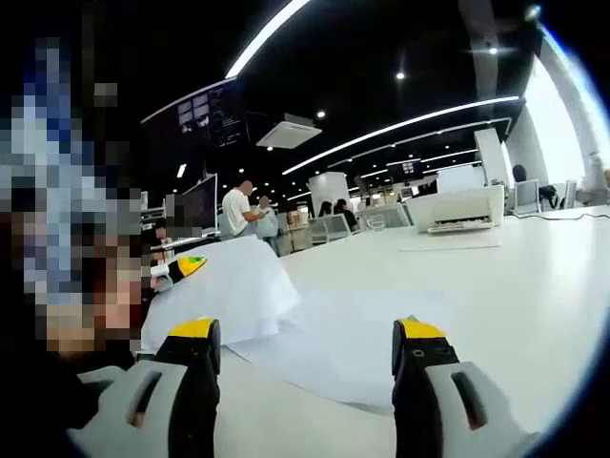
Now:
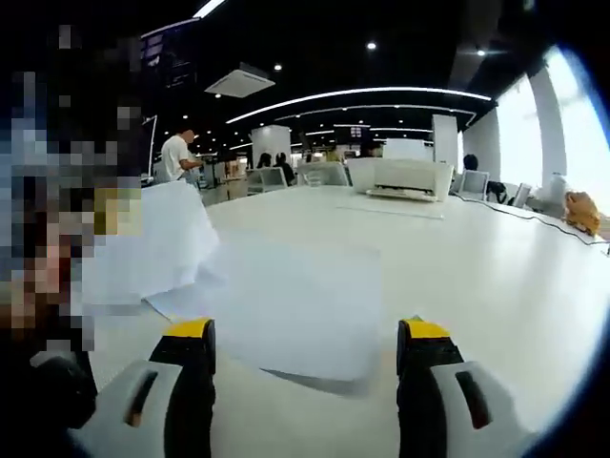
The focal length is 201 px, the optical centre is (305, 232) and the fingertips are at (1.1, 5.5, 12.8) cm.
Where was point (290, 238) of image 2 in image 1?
[361, 286]
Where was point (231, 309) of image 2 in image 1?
[313, 355]
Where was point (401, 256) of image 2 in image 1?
[463, 291]
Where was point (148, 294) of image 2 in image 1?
[229, 341]
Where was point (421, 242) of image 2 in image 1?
[481, 274]
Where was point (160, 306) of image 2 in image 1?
[243, 353]
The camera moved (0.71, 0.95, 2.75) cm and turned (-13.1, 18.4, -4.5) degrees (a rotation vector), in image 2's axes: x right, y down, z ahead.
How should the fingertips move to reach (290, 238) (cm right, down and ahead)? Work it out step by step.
In image 1: (361, 286)
Lens distortion: small
Without the rotation = (361, 286) rotated by (13.1, -18.4, 4.5) degrees = (292, 239)
Disparity in x = 292 - 290 = 2 px, too small to triangulate
Depth: about 32.7 cm
Right of the camera = (x - centre x) * depth / focal length = (290 - 305) * 32.7 / 201 = -2.4 cm
Down from the camera = (y - centre y) * depth / focal length = (238 - 232) * 32.7 / 201 = 1.0 cm
Offset = (right, down, depth) - fingertips = (-2.4, 1.0, 32.7) - (1.1, 5.5, 12.8) = (-3.5, -4.5, 19.9) cm
Between the fingers? no
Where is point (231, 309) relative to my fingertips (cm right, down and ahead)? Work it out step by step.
In image 1: (313, 355)
Lens distortion: too large to triangulate
Depth: about 15.3 cm
Right of the camera: about -6.3 cm
Down from the camera: about 6.5 cm
Offset = (right, down, depth) - fingertips = (-6.3, 6.5, 15.3) - (1.1, 5.5, 12.8) = (-7.4, 1.0, 2.5) cm
Between the fingers? no
